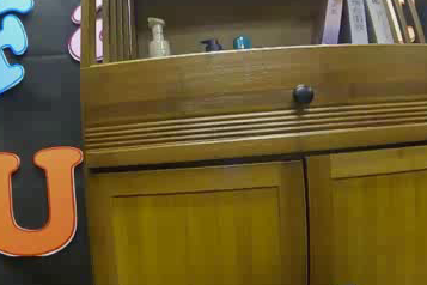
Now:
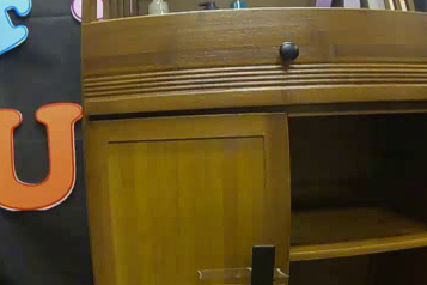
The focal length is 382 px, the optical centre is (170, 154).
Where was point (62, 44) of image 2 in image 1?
[61, 86]
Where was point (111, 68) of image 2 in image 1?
[116, 117]
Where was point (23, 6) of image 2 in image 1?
[19, 44]
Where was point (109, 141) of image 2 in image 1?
[114, 195]
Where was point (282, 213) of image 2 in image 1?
[299, 266]
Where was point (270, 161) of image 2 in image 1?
[285, 211]
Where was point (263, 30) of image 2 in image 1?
[273, 72]
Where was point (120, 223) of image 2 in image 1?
[127, 279]
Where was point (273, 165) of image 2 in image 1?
[288, 215]
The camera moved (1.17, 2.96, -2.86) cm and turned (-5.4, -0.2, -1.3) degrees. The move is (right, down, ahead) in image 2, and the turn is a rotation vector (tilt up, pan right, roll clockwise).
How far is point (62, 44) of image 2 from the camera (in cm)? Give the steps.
In image 1: (61, 86)
Lens distortion: too large to triangulate
Depth ≈ 91.2 cm
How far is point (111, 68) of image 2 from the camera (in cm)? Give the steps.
In image 1: (116, 117)
Lens distortion: too large to triangulate
Depth ≈ 49.4 cm
